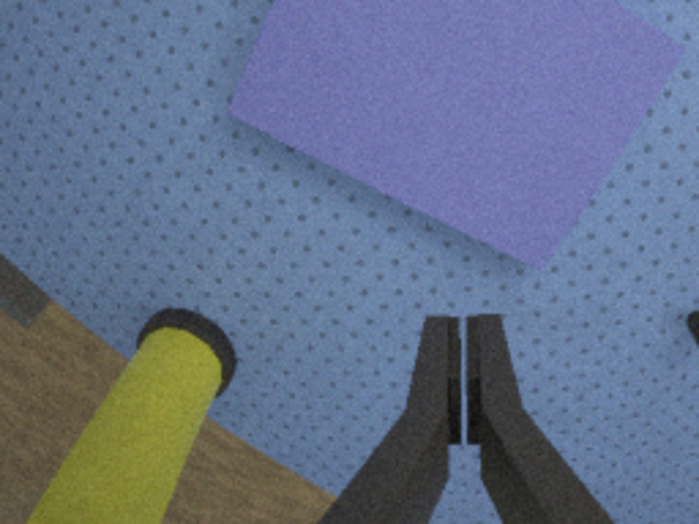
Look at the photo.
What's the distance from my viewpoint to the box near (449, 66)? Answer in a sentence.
I'd estimate 14.0 inches.

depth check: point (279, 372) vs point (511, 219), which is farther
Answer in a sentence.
It's point (279, 372).

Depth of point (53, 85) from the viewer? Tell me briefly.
17.3 inches from the camera.

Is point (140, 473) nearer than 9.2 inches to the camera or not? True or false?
false

